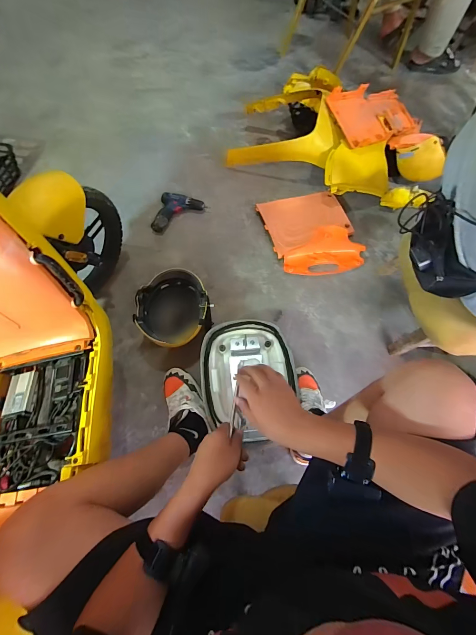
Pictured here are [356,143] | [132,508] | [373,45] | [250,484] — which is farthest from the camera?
[373,45]

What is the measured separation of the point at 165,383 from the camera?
84.3cm

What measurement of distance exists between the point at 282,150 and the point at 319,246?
1.420ft

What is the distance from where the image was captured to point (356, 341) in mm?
968

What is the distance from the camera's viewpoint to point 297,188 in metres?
1.228

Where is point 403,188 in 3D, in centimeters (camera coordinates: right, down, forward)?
(68.8, -53.6, 117.4)

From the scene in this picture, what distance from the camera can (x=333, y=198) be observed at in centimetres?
114.7

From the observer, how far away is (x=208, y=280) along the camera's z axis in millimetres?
1025

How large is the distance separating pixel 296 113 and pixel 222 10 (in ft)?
4.107

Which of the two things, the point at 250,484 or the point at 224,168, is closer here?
the point at 250,484

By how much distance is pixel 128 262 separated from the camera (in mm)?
1059

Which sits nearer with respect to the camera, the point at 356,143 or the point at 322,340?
the point at 322,340

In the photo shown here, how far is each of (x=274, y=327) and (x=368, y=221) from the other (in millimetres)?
678

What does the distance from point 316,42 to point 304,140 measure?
1105 millimetres

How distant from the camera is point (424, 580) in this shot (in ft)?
1.264

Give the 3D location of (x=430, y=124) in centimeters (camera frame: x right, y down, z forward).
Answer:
(95.4, -95.4, 140.3)

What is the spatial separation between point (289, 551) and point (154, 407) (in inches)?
22.62

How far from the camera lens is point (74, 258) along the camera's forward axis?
76.1 cm

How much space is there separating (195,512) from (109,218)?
34.41 inches

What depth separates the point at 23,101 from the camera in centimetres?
140.8

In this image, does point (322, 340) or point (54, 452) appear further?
point (322, 340)

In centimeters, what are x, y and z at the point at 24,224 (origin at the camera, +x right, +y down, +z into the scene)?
(-41.9, -18.2, 55.7)

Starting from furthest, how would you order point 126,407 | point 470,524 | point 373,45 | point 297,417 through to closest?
point 373,45
point 126,407
point 297,417
point 470,524
